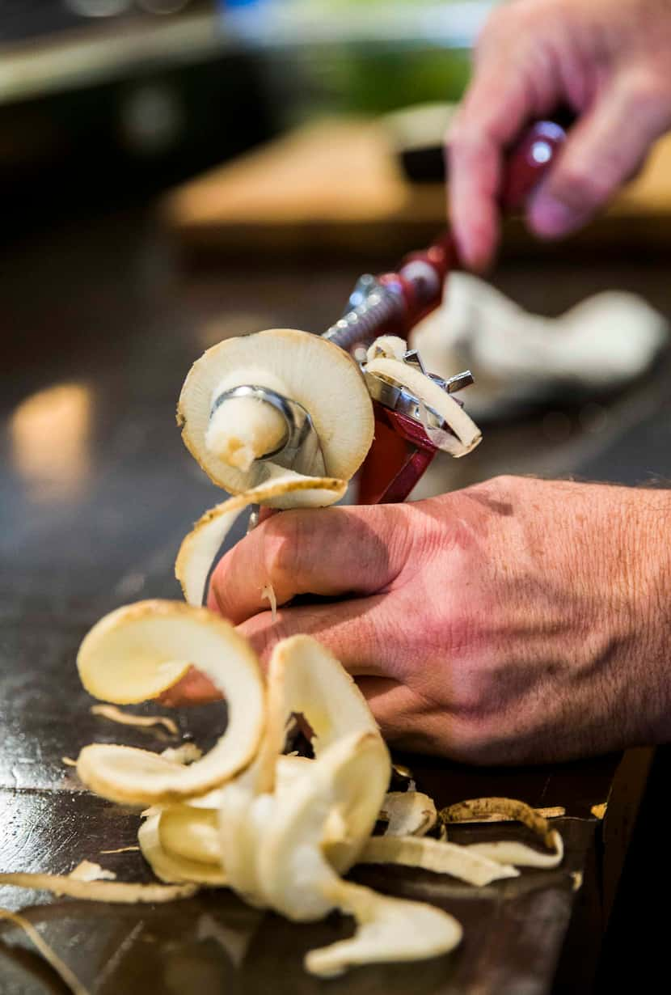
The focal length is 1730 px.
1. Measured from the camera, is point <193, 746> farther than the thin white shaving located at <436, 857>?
Yes.
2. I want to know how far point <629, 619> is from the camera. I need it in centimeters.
Around 67.2cm.
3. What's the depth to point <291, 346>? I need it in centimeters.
Around 63.6cm.
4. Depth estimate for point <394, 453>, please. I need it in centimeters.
Around 69.5cm.
